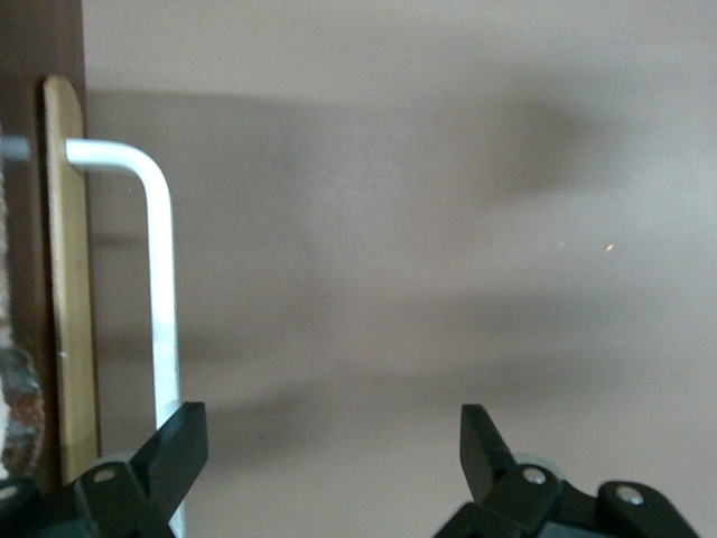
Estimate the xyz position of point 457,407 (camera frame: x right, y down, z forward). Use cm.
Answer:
(7.2, 10.0, 32.4)

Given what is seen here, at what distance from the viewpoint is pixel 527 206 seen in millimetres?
335

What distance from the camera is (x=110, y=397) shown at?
10.68 inches

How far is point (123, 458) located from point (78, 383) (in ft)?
0.20

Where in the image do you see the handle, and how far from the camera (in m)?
[161,291], 0.181 m

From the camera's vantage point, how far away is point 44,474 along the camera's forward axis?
0.14 metres

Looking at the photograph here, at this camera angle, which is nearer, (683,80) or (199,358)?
(199,358)

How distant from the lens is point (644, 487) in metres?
0.10

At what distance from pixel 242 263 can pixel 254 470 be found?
140 millimetres

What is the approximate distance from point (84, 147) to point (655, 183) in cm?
40.6

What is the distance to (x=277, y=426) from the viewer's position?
296mm

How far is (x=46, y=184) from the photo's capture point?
16.2 cm

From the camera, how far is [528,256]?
1.102 ft

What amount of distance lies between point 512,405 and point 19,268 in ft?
1.04

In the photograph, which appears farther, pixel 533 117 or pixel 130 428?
pixel 533 117

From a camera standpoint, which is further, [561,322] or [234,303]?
[561,322]

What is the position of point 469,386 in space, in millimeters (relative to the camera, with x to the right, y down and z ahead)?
(81, 84, 326)

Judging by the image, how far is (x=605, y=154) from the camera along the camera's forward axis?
35.0cm
